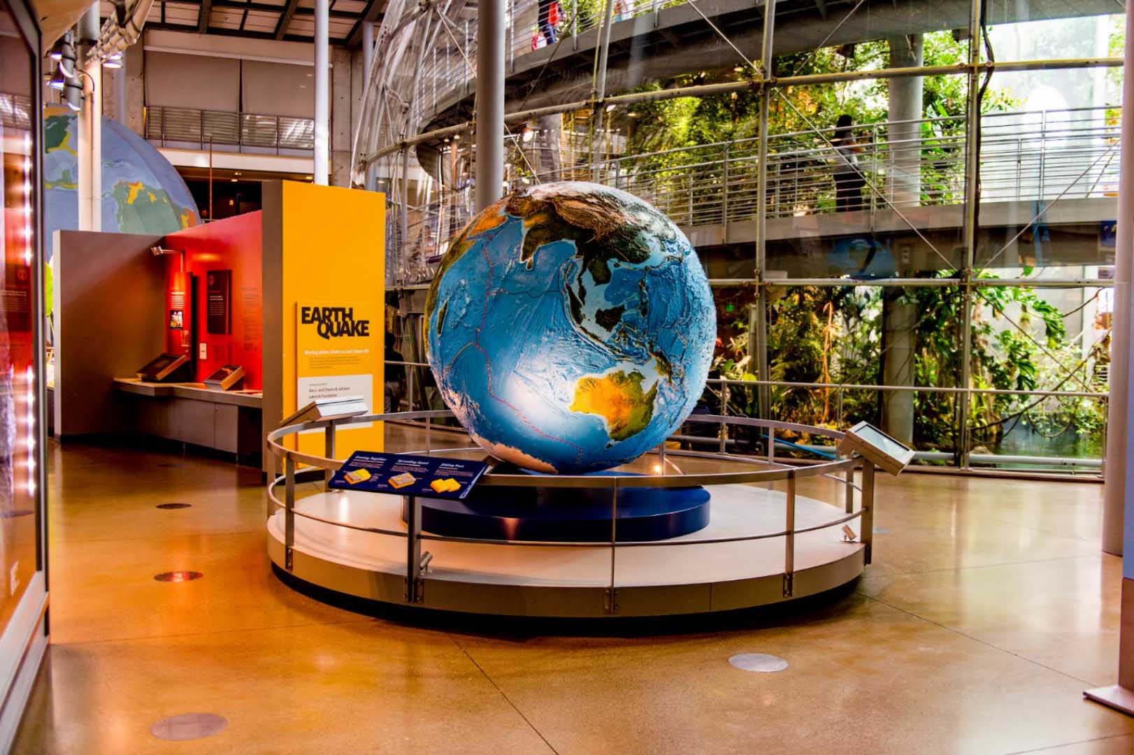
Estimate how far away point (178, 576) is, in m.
6.39
